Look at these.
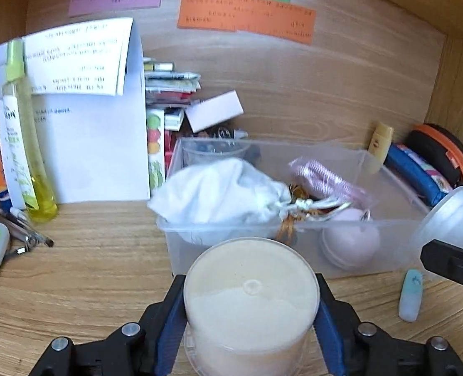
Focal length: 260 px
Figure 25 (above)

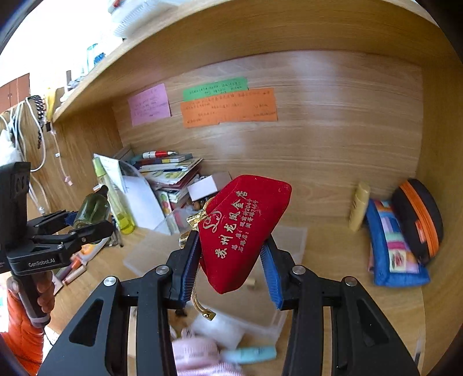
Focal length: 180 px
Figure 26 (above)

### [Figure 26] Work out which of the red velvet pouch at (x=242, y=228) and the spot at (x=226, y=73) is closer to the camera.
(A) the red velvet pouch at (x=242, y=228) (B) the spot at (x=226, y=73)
A

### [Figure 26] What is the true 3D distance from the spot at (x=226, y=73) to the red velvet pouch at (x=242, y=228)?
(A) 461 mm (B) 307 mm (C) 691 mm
B

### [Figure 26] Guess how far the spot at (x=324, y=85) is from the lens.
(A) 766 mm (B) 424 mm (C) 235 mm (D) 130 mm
C

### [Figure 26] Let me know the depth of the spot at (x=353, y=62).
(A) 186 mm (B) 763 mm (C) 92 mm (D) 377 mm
A

